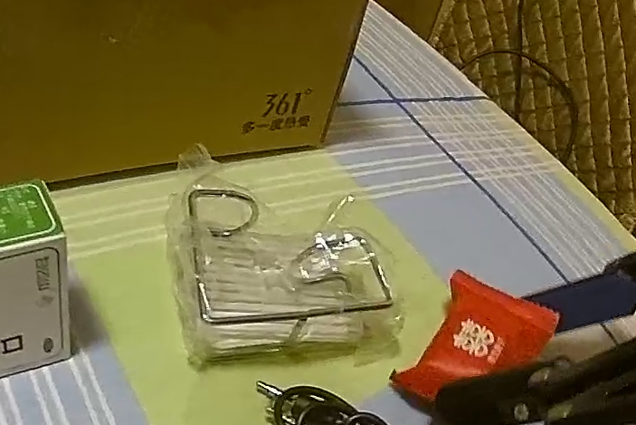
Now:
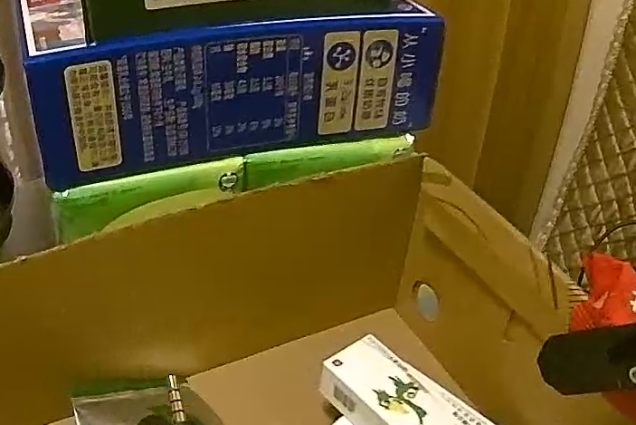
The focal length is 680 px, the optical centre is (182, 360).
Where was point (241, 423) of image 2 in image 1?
out of view
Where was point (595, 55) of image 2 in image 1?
out of view
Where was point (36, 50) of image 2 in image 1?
out of view
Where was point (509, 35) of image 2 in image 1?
out of view
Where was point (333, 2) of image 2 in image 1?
out of view
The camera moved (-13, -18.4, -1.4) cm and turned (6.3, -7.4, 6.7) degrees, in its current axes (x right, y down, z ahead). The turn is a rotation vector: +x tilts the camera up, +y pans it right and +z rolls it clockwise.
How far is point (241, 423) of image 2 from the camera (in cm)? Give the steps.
In image 1: out of view, so can't triangulate
Depth by eye ~ 41.0 cm
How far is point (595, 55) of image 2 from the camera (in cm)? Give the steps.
In image 1: out of view, so can't triangulate
Depth by eye ~ 78.2 cm
